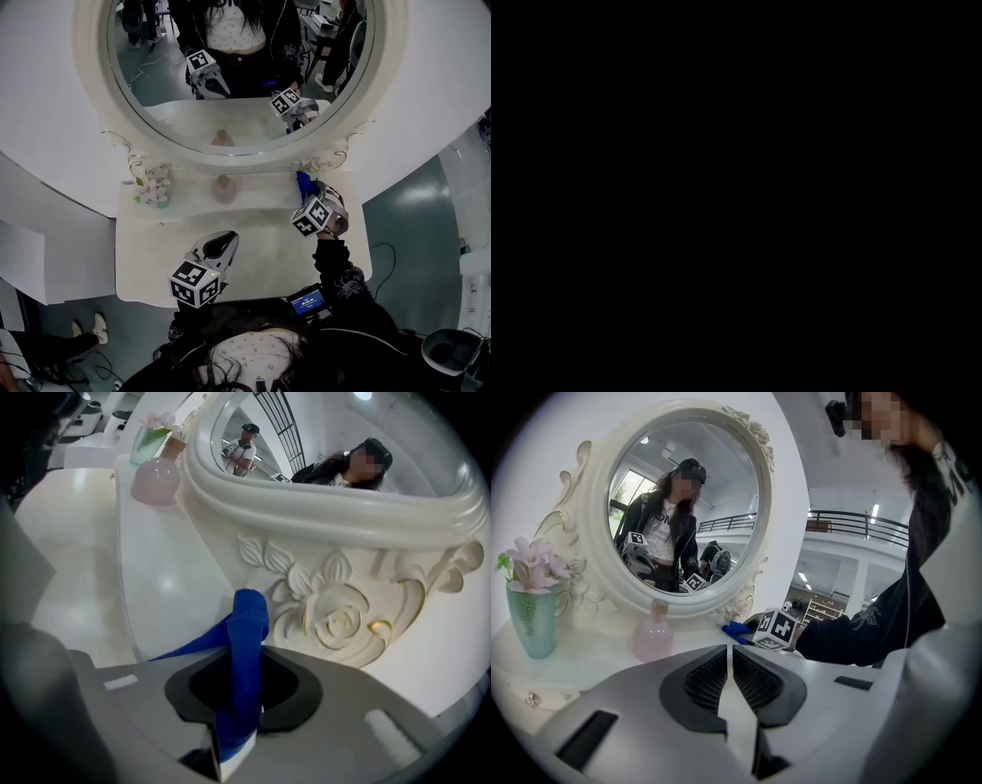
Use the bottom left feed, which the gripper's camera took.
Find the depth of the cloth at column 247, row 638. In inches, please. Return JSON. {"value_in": 3}
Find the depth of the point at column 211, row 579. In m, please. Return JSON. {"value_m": 0.15}
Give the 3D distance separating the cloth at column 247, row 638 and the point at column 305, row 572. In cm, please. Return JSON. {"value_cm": 8}
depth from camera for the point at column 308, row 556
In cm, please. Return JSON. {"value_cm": 10}
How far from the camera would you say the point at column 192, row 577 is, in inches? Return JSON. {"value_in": 5}
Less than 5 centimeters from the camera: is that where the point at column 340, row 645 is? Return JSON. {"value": false}
